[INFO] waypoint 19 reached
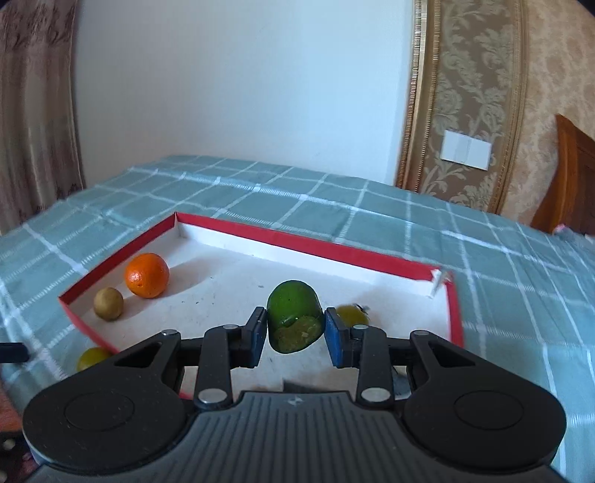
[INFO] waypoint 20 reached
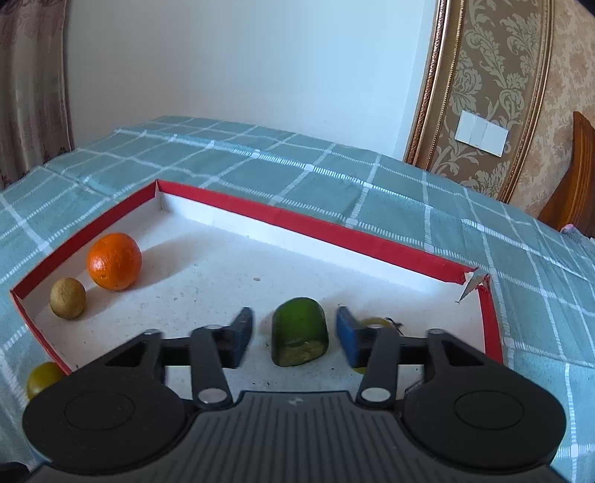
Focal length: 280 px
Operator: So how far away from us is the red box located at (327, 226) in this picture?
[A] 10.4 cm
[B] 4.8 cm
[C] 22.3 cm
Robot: [C]
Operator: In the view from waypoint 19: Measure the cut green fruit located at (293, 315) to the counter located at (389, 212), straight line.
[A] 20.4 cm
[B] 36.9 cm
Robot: [B]
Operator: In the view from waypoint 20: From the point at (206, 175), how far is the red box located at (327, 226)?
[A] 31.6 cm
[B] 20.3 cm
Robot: [B]
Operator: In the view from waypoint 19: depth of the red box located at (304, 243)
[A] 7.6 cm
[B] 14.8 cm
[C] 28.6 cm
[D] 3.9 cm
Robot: [C]
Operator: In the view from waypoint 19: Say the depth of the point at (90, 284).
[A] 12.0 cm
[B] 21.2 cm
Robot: [B]
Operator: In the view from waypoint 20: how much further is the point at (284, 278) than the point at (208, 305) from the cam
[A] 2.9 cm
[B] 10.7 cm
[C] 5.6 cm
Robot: [A]
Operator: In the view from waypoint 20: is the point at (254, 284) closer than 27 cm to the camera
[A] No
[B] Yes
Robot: [B]
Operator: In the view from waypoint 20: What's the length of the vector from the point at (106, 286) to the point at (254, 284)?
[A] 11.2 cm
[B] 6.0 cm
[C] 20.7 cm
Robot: [A]
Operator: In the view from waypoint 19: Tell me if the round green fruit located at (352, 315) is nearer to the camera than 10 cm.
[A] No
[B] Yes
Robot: [A]
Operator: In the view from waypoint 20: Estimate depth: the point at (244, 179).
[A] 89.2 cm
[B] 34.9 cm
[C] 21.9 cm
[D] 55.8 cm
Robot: [B]
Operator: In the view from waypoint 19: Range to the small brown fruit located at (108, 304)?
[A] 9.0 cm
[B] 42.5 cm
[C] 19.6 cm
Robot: [C]
